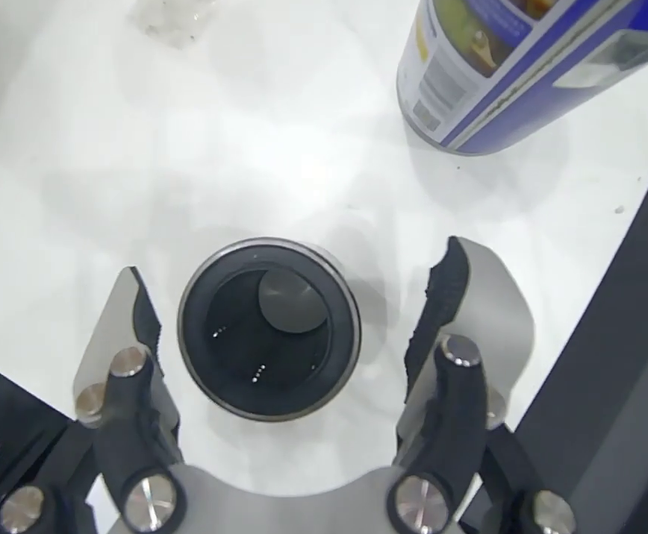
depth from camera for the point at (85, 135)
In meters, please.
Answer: About 0.167 meters from the camera.
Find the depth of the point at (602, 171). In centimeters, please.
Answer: The depth is 15.3 centimeters.
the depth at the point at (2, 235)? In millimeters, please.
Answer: The depth is 173 millimeters.
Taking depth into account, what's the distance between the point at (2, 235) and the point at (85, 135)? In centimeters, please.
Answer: About 7.2 centimeters.
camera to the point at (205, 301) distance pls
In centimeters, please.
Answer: Somewhere near 10.0 centimeters.
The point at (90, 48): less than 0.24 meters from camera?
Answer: yep
